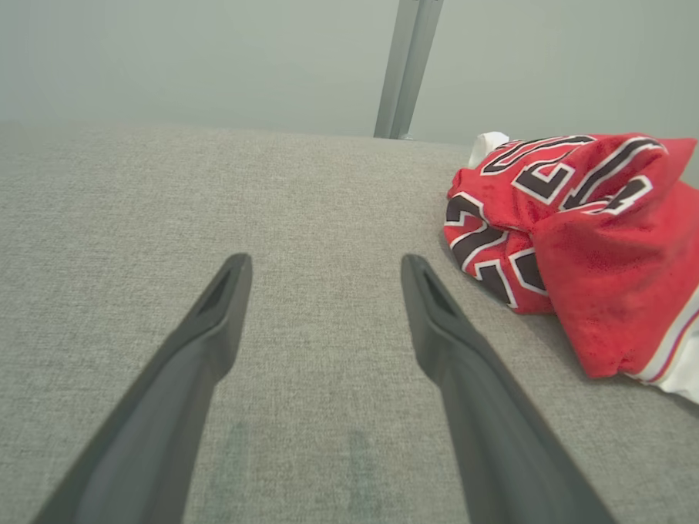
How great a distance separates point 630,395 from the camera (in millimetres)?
191

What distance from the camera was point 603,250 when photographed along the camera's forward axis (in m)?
0.174

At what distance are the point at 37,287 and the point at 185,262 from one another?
0.075 metres

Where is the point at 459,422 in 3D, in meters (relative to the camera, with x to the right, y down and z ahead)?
(0.021, 0.030, 0.074)

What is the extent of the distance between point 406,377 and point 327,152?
230 millimetres

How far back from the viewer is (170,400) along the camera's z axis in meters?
0.065

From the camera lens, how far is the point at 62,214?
22.1cm

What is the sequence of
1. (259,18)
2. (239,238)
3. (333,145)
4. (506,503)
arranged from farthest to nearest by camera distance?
(259,18), (333,145), (239,238), (506,503)

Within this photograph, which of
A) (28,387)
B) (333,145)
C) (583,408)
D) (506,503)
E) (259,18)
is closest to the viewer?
(506,503)

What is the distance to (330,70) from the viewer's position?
0.612m

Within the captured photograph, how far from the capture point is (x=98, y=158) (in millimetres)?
279

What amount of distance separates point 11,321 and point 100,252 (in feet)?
0.183

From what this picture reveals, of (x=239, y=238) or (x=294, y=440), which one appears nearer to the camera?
(x=294, y=440)

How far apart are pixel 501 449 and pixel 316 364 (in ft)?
0.391

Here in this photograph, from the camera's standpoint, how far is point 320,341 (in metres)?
0.184

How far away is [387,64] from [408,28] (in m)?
0.061

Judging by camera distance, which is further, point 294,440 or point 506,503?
point 294,440

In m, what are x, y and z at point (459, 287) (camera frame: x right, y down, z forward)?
(0.064, 0.014, 0.224)

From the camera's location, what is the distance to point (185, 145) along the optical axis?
1.047ft

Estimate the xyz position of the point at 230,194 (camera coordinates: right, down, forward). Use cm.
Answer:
(-8.4, -4.9, 26.1)

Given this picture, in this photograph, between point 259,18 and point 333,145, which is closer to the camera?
point 333,145

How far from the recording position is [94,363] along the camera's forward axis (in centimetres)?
15.7

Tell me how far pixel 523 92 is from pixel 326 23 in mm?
381
